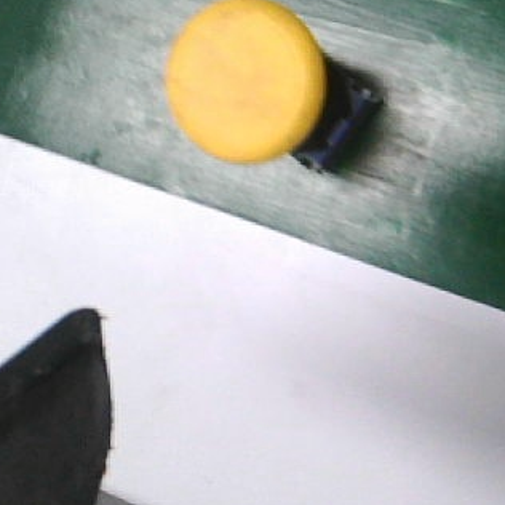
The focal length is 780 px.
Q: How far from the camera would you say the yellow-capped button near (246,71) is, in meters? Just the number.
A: 0.180
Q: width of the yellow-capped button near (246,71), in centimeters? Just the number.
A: 3.9
